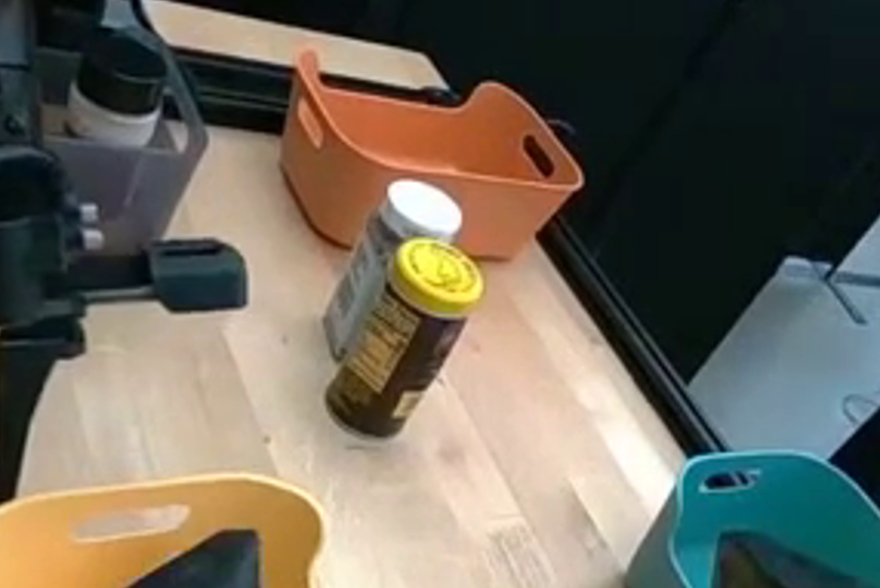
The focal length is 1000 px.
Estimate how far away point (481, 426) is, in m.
0.607
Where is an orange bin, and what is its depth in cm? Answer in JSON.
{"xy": [481, 146], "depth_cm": 79.7}
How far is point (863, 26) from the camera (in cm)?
168.5
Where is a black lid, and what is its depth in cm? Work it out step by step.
Location: (124, 69)
Endpoints: (80, 62), (163, 82)
Span in pixels = √((163 - 80)² + (82 - 62)²) = 85 px
Real span ≈ 4.3 cm
Depth = focal length · real span / span in pixels = 1000 · 4.3 / 85 = 50.6 cm
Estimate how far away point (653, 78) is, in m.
1.626
